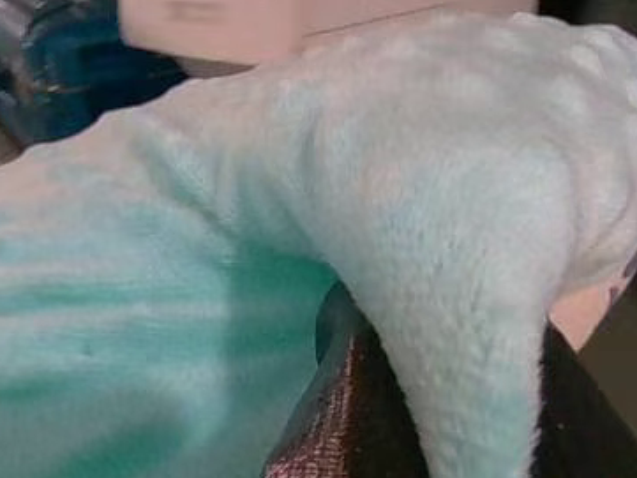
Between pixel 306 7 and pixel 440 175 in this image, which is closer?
pixel 440 175

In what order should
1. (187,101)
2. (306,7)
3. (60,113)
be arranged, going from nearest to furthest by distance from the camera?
(187,101), (306,7), (60,113)

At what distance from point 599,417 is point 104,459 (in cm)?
7.5

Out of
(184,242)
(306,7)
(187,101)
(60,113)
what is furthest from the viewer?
(60,113)

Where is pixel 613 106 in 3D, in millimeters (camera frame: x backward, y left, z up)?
(-121, -52, 23)

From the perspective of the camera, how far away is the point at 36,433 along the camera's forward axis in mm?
112

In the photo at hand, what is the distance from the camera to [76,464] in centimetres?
10.7

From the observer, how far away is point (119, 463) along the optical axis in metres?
0.107

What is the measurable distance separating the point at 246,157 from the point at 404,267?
50 mm

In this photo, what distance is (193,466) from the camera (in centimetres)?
10.5

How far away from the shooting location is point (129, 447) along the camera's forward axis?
0.358ft

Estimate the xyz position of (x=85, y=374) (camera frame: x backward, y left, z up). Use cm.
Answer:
(-11.9, 3.7, -2.2)

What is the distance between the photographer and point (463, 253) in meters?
0.065

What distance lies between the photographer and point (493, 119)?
86mm

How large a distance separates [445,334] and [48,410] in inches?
3.01

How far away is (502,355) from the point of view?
62 mm

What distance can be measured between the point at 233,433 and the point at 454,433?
5.4 centimetres

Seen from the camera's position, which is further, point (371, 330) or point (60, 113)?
point (60, 113)

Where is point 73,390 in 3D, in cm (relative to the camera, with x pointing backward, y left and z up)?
(-11.7, 3.9, -2.4)

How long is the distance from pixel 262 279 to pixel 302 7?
0.582 metres

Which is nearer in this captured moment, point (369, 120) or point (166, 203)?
point (369, 120)

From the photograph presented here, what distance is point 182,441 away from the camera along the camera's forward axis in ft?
0.358
